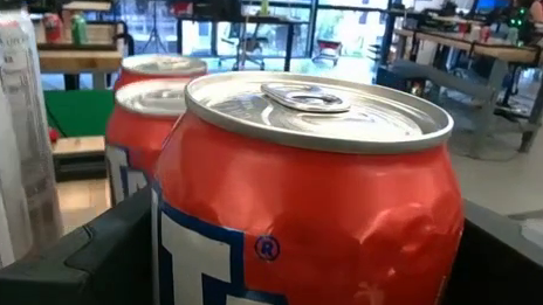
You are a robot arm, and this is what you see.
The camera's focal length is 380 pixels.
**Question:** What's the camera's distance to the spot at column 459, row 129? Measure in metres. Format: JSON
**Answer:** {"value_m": 3.204}

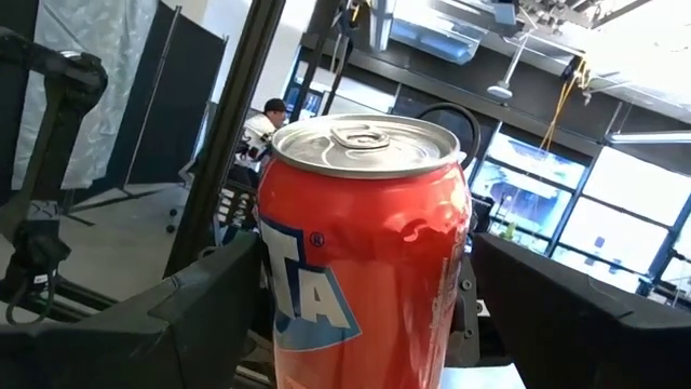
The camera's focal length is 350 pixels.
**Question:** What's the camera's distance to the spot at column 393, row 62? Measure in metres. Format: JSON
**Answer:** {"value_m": 3.889}

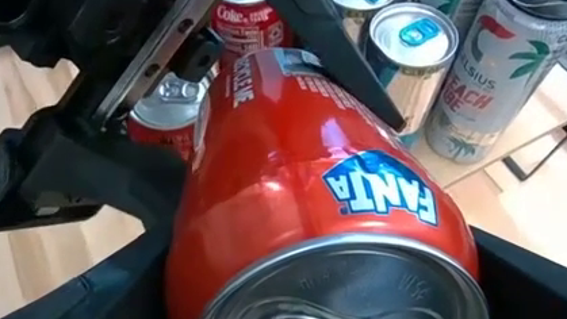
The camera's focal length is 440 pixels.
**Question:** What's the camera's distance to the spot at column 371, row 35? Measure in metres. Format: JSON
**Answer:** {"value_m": 0.259}

